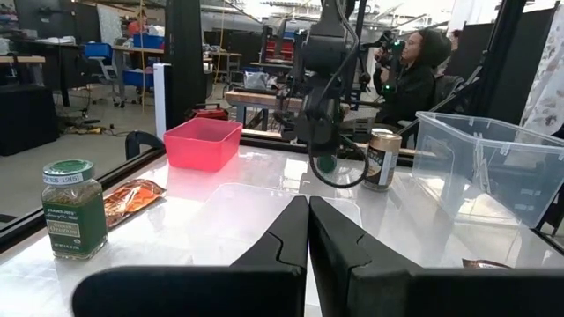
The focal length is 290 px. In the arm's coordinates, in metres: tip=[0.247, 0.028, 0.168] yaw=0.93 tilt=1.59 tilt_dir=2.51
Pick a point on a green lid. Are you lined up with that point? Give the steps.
Green lid: at (69, 172)
Where the gripper would land if lowered vertically: below the picture
Gap right in the picture ~ -0.228 m
Gap up in the picture ~ 0.172 m
Picture right, in the arm's axes = (cos(yaw), sin(yaw)) = (cos(0.93), sin(0.93)) = (0.598, 0.802)
Picture up, in the arm's axes = (-sin(yaw), cos(yaw)) = (-0.802, 0.598)
Move = gap right * picture right + gap up * picture up = -0.228 * (0.598, 0.802) + 0.172 * (-0.802, 0.598) = (-0.274, -0.080) m
Target = tip + move = (0.247, 0.028) + (-0.274, -0.080) = (-0.027, -0.052) m
Length of the move = sqrt((-0.274)**2 + (-0.080)**2) = 0.285 m
Lined up (within 0.02 m)? 0.285 >= 0.02, so no
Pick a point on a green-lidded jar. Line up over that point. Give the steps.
Green-lidded jar: at (71, 196)
Where the gripper would land if lowered vertically: below the picture
Gap right in the picture ~ -0.228 m
Gap up in the picture ~ 0.170 m
Picture right, in the arm's axes = (cos(yaw), sin(yaw)) = (cos(0.93), sin(0.93)) = (0.598, 0.802)
Picture up, in the arm's axes = (-sin(yaw), cos(yaw)) = (-0.802, 0.598)
Move = gap right * picture right + gap up * picture up = -0.228 * (0.598, 0.802) + 0.170 * (-0.802, 0.598) = (-0.273, -0.081) m
Target = tip + move = (0.247, 0.028) + (-0.273, -0.081) = (-0.026, -0.053) m
Length of the move = sqrt((-0.273)**2 + (-0.081)**2) = 0.285 m
Lined up before moving (within 0.02 m)? 0.285 >= 0.02, so no
